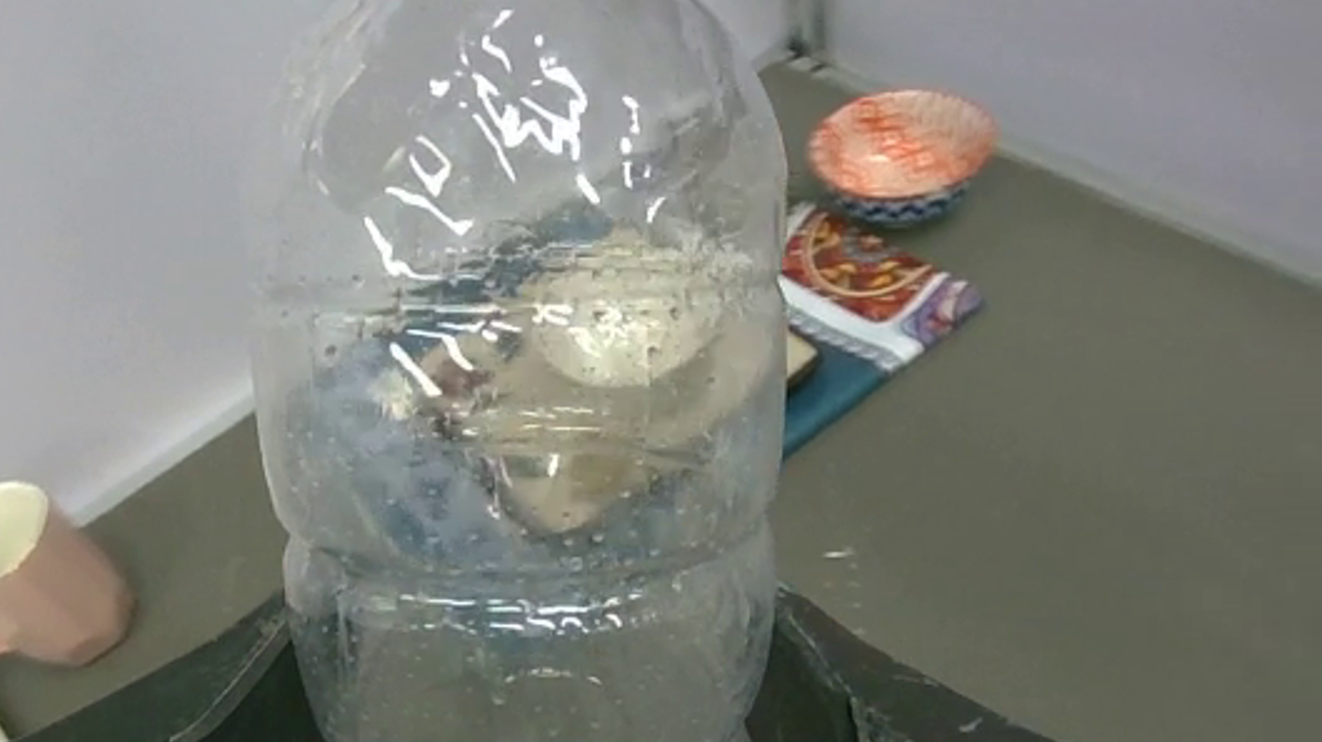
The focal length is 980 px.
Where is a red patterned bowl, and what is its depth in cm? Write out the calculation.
Position in the image: (898, 156)
Endpoints: (810, 157), (985, 157)
Size in pixels = 985 − 810 = 175 px
Actual size ≈ 11.4 cm
Distance = focal length × actual size / size in pixels = 980 × 11.4 / 175 = 63.8 cm
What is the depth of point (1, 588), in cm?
55.7
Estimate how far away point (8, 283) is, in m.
0.639
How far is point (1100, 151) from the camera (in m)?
0.705
